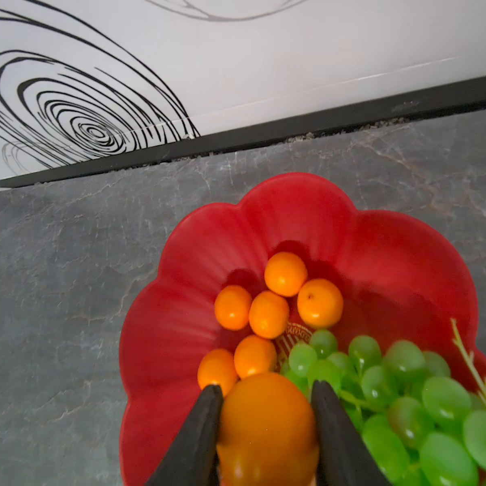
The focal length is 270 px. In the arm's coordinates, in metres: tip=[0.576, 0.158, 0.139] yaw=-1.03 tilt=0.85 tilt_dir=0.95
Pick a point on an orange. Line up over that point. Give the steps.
Orange: pixel (266, 424)
Going straight down, the gripper lands at: (262, 397)
Offset right in the picture ≈ 0.010 m
Offset up in the picture ≈ -0.001 m
Picture right, in the arm's axes = (cos(yaw), sin(yaw)) = (cos(-1.03), sin(-1.03)) = (0.515, -0.857)
Picture up, in the arm's axes = (-sin(yaw), cos(yaw)) = (0.857, 0.515)
Move = offset right × picture right + offset up × picture up = 0.010 × (0.515, -0.857) + (-0.001) × (0.857, 0.515) = (0.004, -0.009) m
Goal = tip + move = (0.576, 0.158) + (0.004, -0.009) = (0.580, 0.149) m
Length of the move = √(0.004² + (-0.009)²) = 0.010 m
Already lined up (within 0.02 m)? 0.010 < 0.02, so yes
